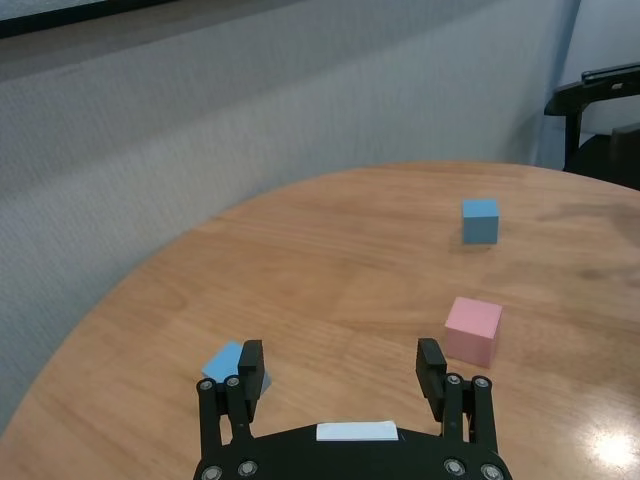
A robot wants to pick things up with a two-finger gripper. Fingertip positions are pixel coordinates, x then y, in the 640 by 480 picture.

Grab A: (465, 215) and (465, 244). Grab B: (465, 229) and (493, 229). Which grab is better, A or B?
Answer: A

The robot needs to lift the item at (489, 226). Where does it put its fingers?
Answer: [[450, 229], [509, 229]]

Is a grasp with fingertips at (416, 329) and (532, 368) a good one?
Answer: Yes

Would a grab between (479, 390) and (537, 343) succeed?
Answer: No

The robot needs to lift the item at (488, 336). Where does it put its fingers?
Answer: [[435, 329], [514, 351]]

